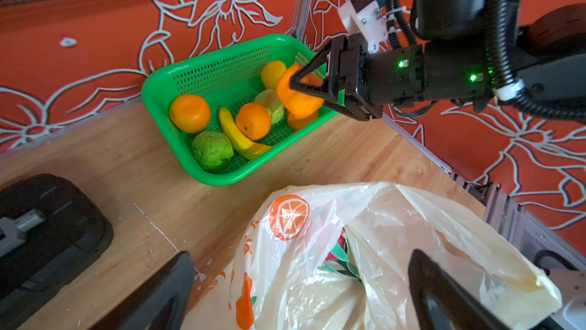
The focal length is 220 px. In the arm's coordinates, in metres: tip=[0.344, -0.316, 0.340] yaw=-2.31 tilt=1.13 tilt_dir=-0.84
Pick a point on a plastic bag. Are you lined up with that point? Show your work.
Plastic bag: pixel (278, 295)
Spot straight below the gripper: (264, 294)
Error right in the image ≈ 0.013 m
Error up in the image ≈ -0.001 m
Image right, in the arm's axes = (cos(yaw), sin(yaw)) = (cos(-2.31), sin(-2.31)) = (-0.674, -0.739)
Image up, in the arm's axes = (-sin(yaw), cos(yaw)) = (0.739, -0.674)
Move = error right × image right + error up × image up = 0.013 × (-0.674, -0.739) + (-0.001) × (0.739, -0.674) = (-0.010, -0.009) m
New position = tip + move = (0.344, -0.316) + (-0.010, -0.009) = (0.334, -0.325) m
Distance to move = √((-0.010)² + (-0.009)²) = 0.013 m
Lined up (within 0.02 m)? 0.013 < 0.02, so yes
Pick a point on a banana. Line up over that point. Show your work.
Banana: pixel (250, 148)
Spot straight below the gripper: (264, 294)
Error right in the image ≈ -0.039 m
Error up in the image ≈ 0.235 m
Image right, in the arm's axes = (cos(yaw), sin(yaw)) = (cos(-2.31), sin(-2.31)) = (-0.674, -0.739)
Image up, in the arm's axes = (-sin(yaw), cos(yaw)) = (0.739, -0.674)
Move = error right × image right + error up × image up = -0.039 × (-0.674, -0.739) + 0.235 × (0.739, -0.674) = (0.200, -0.130) m
New position = tip + move = (0.344, -0.316) + (0.200, -0.130) = (0.544, -0.446) m
Distance to move = √(0.200² + (-0.130)²) = 0.239 m
Already lined up (within 0.02 m)? 0.239 ≥ 0.02, so no
